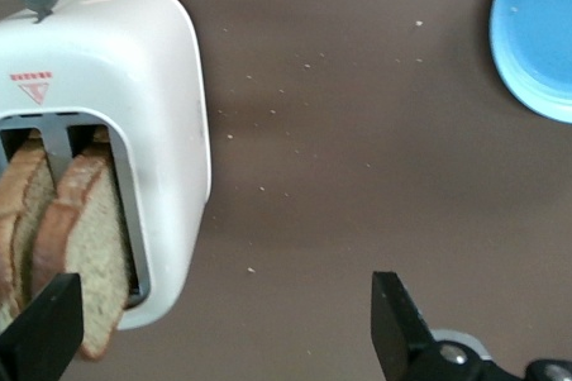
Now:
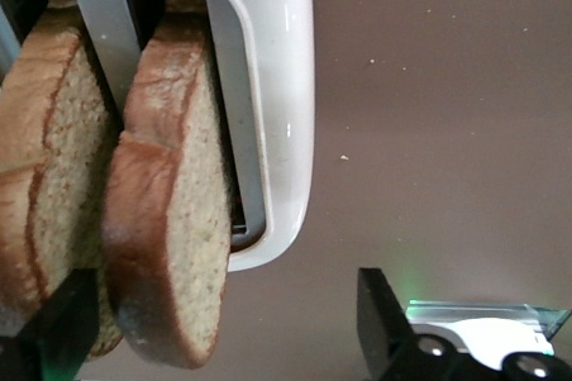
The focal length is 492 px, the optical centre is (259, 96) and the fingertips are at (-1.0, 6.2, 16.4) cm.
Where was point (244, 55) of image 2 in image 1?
[128, 163]
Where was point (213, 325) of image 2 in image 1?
[101, 339]
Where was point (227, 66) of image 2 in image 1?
[121, 171]
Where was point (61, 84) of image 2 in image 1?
[34, 174]
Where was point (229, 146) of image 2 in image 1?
[126, 227]
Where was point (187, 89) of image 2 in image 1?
[92, 178]
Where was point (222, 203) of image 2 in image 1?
[119, 263]
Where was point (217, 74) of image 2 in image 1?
[116, 176]
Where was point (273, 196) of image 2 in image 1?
[152, 261]
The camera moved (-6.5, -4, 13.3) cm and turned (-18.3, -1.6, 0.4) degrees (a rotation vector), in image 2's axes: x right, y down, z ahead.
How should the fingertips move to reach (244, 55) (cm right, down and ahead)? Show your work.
Match in image 1: (128, 163)
Lens distortion: small
With the camera's turn undone = (128, 163) rotated by (18.3, 1.6, -0.4) degrees = (142, 5)
Parallax in x = 142 - 244 = -102 px
Pixels from centre = 142 - 259 = -117 px
Depth = (focal length × move right - pixels from centre × move ahead) / parallax = (492 × (-6.5) - (-117) × 13.3) / (-102) = (-3198 - (-1556.1)) / (-102) = -1641.9 / (-102) = 16.1 cm
Right of the camera = (x - centre x) × depth / focal length = (244 - 259) × 16.1 / 492 = -0.5 cm
Down from the camera = (y - centre y) × depth / focal length = (55 - 96) × 16.1 / 492 = -1.3 cm
Offset = (right, down, depth) - fingertips = (-0.5, -1.3, 16.1) - (-1.0, 6.2, 16.4) = (0.5, -7.5, -0.3) cm
If I closed now, would that point be between the fingertips? no
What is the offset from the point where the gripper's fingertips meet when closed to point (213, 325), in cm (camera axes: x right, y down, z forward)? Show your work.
Match in image 1: (101, 339)
Lens distortion: small
With the camera's turn undone = (101, 339) rotated by (18.3, 1.6, -0.4) degrees = (131, 165)
Parallax in y = 165 - 325 = -160 px
Pixels from centre = 165 - 96 = 69 px
Depth = (focal length × move down - pixels from centre × move ahead) / parallax = (492 × (-4) - 69 × 13.3) / (-160) = (-1968 - 917.7) / (-160) = -2885.7 / (-160) = 18.0 cm
Right of the camera = (x - centre x) × depth / focal length = (213 - 259) × 18.0 / 492 = -1.7 cm
Down from the camera = (y - centre y) × depth / focal length = (325 - 96) × 18.0 / 492 = 8.4 cm
Offset = (right, down, depth) - fingertips = (-1.7, 8.4, 18.0) - (-1.0, 6.2, 16.4) = (-0.7, 2.2, 1.6) cm
If I closed now, would that point be between the fingertips? no
